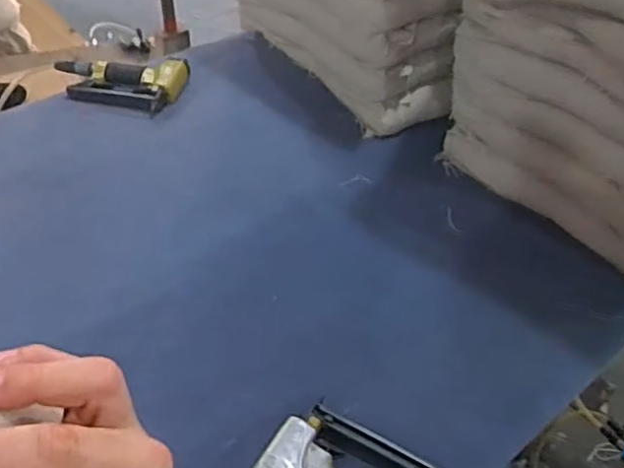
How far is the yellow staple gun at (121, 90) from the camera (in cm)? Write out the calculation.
Opposite edges: (56, 70), (190, 68)
True span ~ 25.4 cm
Span in pixels = sqrt((190 - 56)**2 + (70 - 68)**2) = 134 px
Focal length ~ 630 px
Distance from the camera = focal length * true span / span in pixels = 630 * 25.4 / 134 = 119.4 cm
